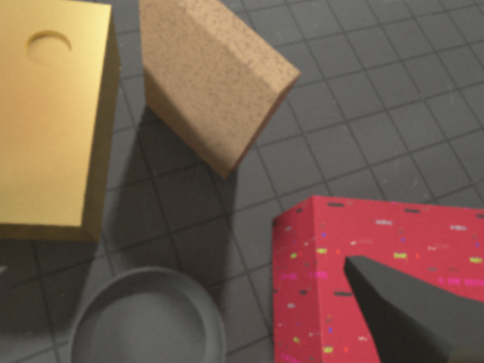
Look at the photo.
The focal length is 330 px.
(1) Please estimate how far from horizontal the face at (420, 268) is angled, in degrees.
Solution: 0
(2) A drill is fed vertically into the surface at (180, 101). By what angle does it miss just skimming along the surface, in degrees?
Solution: 0
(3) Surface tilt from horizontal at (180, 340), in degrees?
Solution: 0
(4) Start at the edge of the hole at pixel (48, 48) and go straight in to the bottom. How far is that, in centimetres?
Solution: 0.4
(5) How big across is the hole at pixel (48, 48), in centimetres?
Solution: 2.9
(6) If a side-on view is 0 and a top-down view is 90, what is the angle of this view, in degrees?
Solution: 68
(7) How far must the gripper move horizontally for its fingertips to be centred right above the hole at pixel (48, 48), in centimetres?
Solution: 16.6
